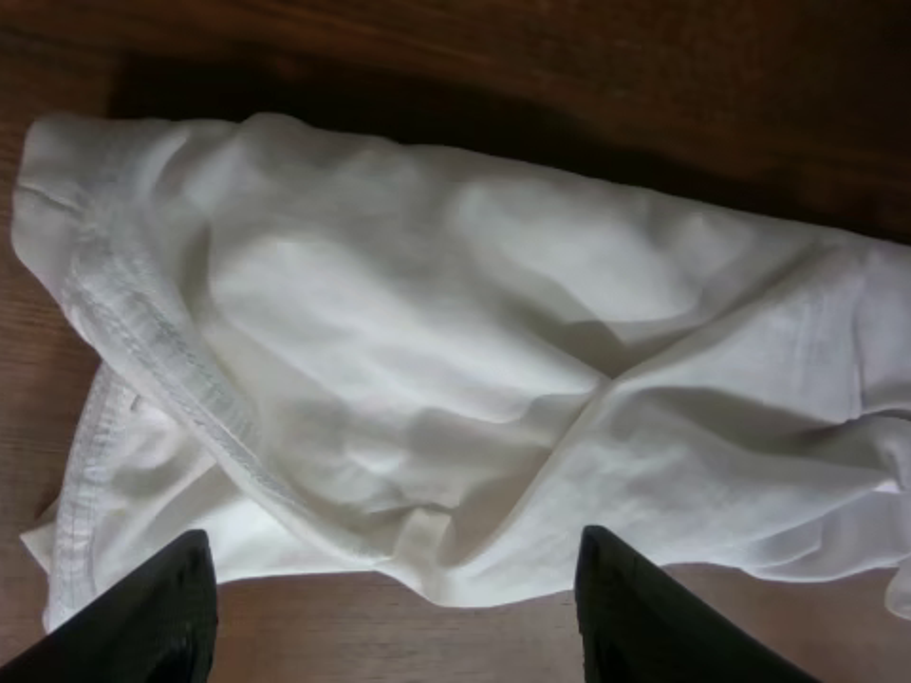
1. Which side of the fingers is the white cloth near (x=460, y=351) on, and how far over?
1.5 cm to the right.
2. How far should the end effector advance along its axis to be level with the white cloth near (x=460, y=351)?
6.2 cm.
